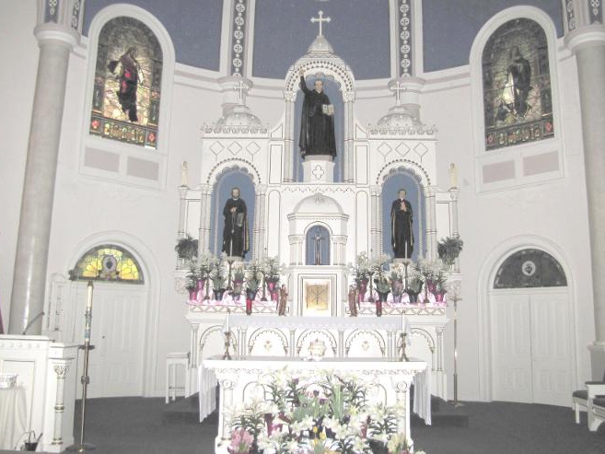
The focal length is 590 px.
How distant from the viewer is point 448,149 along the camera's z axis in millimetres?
13469

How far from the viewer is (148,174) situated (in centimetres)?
1297

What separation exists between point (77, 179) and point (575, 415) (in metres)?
10.2

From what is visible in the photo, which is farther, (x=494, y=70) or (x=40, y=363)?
(x=494, y=70)

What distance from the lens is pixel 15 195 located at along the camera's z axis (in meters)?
11.1

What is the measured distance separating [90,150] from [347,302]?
6.08m

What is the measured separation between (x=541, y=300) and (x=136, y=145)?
9060mm

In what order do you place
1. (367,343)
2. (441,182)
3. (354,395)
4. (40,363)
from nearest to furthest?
(354,395) < (40,363) < (367,343) < (441,182)

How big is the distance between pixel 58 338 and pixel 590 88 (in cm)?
999

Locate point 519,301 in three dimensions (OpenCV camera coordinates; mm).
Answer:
(4456, 1529, 12111)

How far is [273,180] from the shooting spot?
12569 mm

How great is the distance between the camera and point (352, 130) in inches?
505

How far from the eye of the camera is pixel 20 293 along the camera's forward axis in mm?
10394

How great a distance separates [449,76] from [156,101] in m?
6.81

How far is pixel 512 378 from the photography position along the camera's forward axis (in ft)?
39.3

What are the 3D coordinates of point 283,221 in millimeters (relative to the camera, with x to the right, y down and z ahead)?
(-398, -114, 12299)

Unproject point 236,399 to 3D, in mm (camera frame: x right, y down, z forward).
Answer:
(-805, 2092, 7244)

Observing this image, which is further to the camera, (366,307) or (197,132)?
(197,132)

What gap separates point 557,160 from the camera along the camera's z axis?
11.8 meters

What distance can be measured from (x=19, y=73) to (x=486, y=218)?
388 inches

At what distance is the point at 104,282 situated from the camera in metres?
12.3

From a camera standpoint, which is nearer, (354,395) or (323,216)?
(354,395)

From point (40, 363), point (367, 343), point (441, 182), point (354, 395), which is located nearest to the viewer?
point (354, 395)
